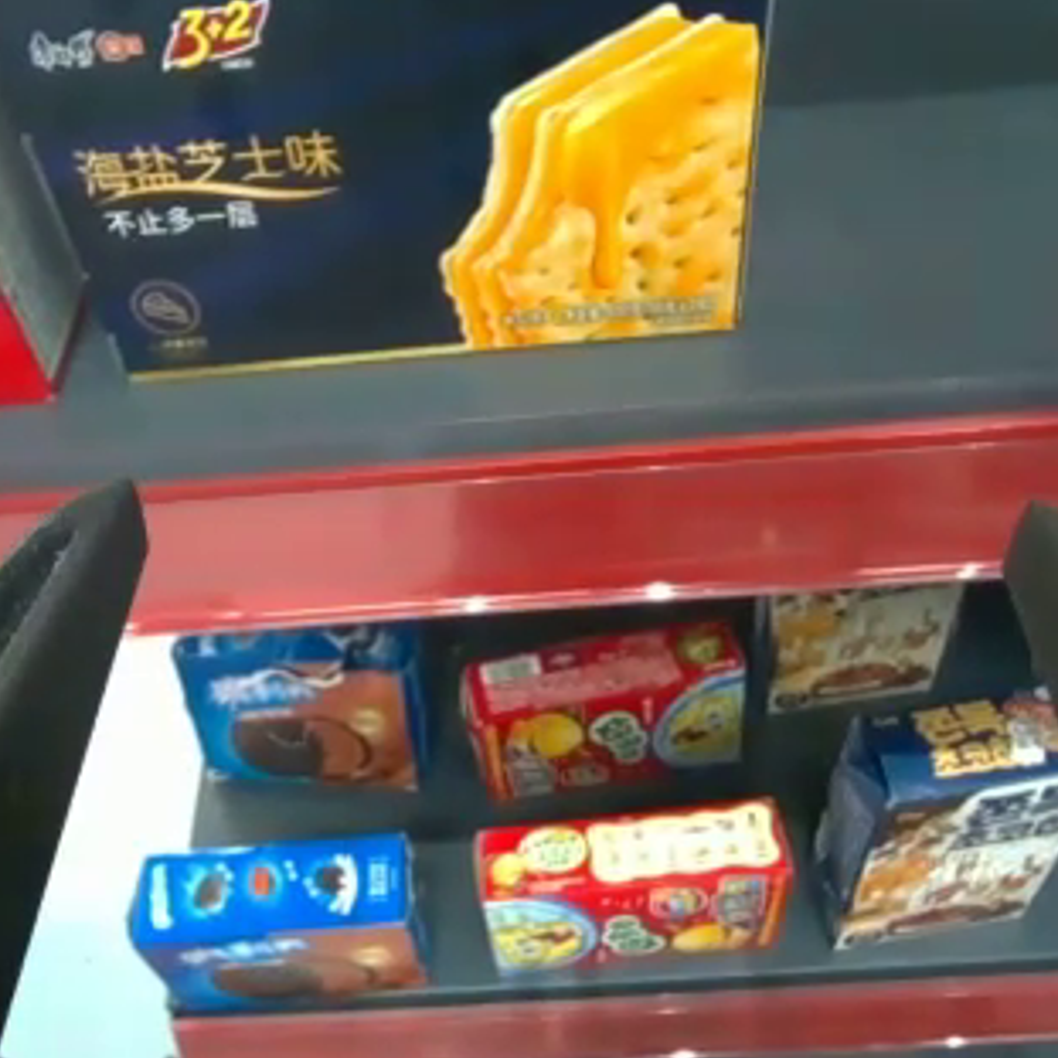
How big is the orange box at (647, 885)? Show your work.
Real size ~ 14.0 cm
Edges: (484, 903), (792, 870)
Apparent size = sqrt((792 - 484)**2 + (903 - 870)**2) = 310 px
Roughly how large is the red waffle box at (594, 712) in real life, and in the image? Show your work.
Real size ~ 14.0 cm
Edges: (470, 731), (742, 691)
Apparent size = sqrt((742 - 470)**2 + (731 - 691)**2) = 275 px
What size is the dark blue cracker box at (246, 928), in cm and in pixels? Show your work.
Real size ~ 13.2 cm
Edges: (131, 938), (412, 914)
Apparent size = sqrt((412 - 131)**2 + (938 - 914)**2) = 282 px
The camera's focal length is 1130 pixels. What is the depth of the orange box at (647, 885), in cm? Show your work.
Distance = focal length * real size / apparent size = 1130 * 14.0 / 310 = 51.0 cm
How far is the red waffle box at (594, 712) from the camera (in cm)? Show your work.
Distance = focal length * real size / apparent size = 1130 * 14.0 / 275 = 57.5 cm
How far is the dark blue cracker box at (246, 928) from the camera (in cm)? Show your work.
Distance = focal length * real size / apparent size = 1130 * 13.2 / 282 = 52.9 cm
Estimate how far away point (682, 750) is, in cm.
59.6
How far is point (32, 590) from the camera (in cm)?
10.6
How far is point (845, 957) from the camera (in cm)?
53.6
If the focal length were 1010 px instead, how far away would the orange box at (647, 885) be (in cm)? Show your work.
Distance = focal length * real size / apparent size = 1010 * 14.0 / 310 = 45.6 cm
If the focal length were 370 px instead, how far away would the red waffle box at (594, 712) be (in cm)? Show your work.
Distance = focal length * real size / apparent size = 370 * 14.0 / 275 = 18.8 cm
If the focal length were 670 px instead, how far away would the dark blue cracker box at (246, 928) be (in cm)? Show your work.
Distance = focal length * real size / apparent size = 670 * 13.2 / 282 = 31.4 cm
